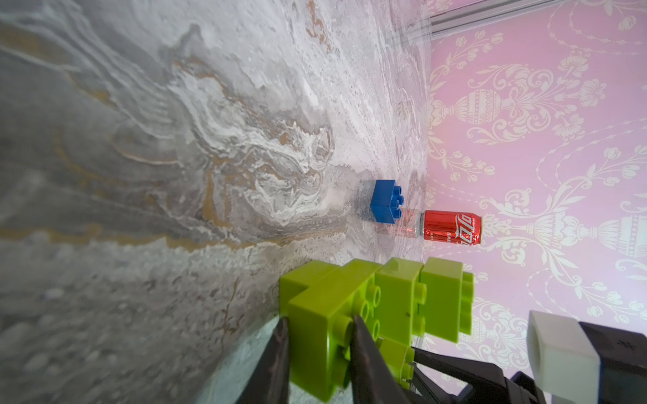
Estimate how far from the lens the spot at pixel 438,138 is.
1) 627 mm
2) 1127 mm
1
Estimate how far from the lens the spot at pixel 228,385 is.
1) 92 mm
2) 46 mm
1
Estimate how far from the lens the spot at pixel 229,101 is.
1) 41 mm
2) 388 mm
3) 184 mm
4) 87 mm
4
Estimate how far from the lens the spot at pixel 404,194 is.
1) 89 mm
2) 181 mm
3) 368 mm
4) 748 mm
3
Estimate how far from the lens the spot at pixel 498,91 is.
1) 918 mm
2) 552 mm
2
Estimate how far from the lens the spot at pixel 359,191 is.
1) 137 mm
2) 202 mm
2
